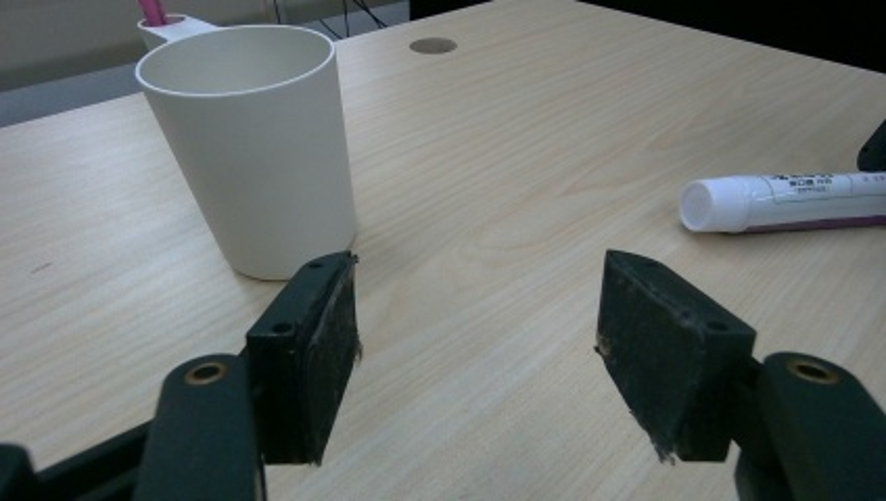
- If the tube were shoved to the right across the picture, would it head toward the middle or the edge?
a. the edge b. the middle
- a
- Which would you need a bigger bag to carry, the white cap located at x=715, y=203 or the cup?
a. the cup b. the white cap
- a
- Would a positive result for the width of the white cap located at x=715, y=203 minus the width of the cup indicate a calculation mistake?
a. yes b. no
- a
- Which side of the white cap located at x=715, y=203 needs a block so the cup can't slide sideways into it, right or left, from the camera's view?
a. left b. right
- a
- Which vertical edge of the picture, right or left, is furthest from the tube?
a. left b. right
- a
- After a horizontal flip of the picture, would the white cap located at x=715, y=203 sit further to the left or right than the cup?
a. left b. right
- a
